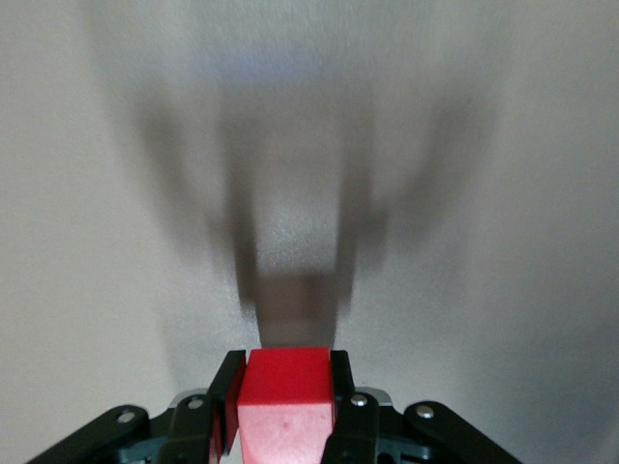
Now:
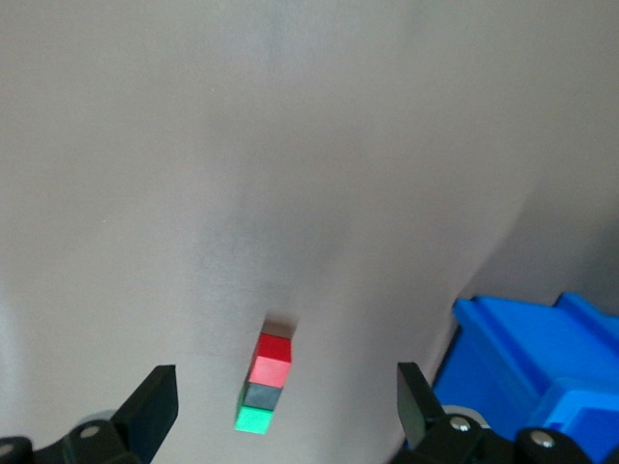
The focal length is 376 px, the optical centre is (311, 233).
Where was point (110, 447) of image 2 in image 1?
on the gripper
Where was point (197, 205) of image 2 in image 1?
[64, 197]
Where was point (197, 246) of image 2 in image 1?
[100, 283]
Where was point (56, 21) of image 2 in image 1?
out of view
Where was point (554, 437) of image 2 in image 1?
on the gripper
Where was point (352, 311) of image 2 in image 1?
[445, 354]
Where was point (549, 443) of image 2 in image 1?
on the gripper
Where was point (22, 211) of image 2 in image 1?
out of view
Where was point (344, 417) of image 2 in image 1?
out of view
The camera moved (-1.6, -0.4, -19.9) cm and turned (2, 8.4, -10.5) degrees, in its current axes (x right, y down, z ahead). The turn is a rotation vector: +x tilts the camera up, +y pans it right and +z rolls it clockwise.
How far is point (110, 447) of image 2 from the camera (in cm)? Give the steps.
Match in image 1: it moves with the camera, so can't triangulate
Depth ≈ 9.6 cm
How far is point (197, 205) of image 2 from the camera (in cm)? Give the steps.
Match in image 1: (64, 197)
Lens distortion: small
Corrected for the turn = (64, 197) rotated by (-2, -8.4, 10.5) degrees = (-11, 152)
Parallax in x = -11 - 197 = -208 px
Pixels from centre = -11 - 311 = -322 px
Depth = (focal length × move right - pixels from centre × move ahead) / parallax = (376 × (-1.6) - (-322) × (-19.9)) / (-208) = (-601.6 - 6407.8) / (-208) = -7009.4 / (-208) = 33.7 cm
